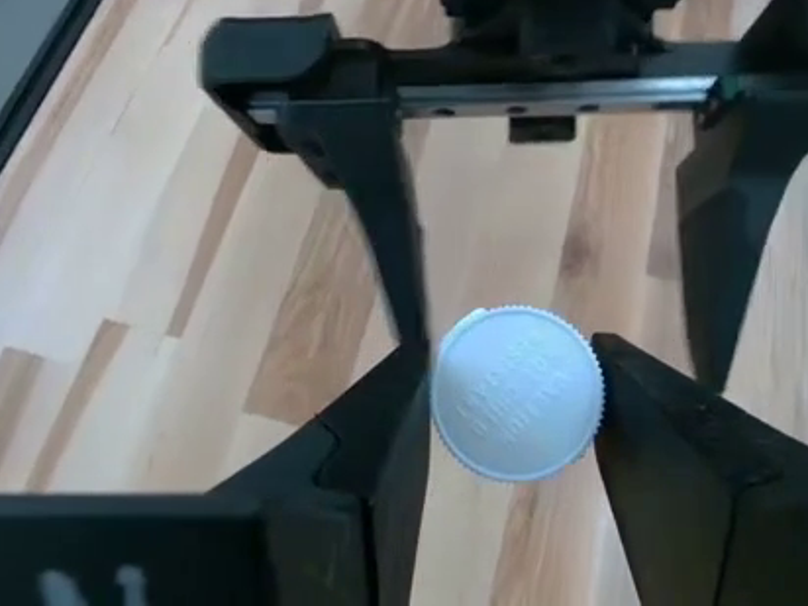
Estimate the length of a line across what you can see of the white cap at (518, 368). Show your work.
Physical size ≈ 2.5 cm
Endpoints: (518, 306), (518, 481)
Size in the image = 481 − 306 = 175 px
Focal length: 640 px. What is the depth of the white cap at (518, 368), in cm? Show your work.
Depth = focal length × physical size / size in the image = 640 × 2.5 / 175 = 9.1 cm
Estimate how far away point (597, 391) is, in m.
0.092
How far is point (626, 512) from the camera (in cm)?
8.5
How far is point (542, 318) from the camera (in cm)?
9.5
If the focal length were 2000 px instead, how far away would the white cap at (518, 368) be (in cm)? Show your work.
Depth = focal length × physical size / size in the image = 2000 × 2.5 / 175 = 28.6 cm
